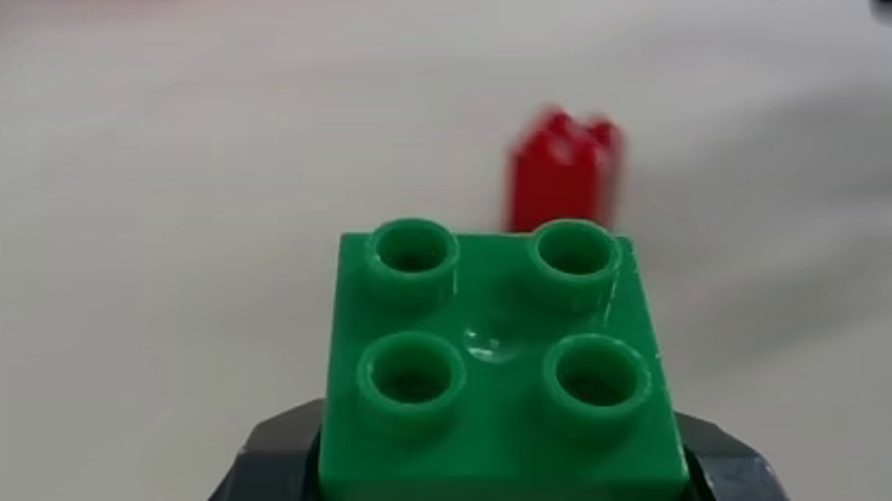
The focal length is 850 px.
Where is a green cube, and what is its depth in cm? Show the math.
Pixel: (504, 448)
Edge pixels: (323, 435), (678, 435)
Size in pixels = 678 - 323 = 355 px
Physical size ≈ 3.2 cm
Distance from the camera = focal length × physical size / size in pixels = 850 × 3.2 / 355 = 7.7 cm
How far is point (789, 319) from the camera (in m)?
0.27
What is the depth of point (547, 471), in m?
0.07
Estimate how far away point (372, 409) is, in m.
0.07
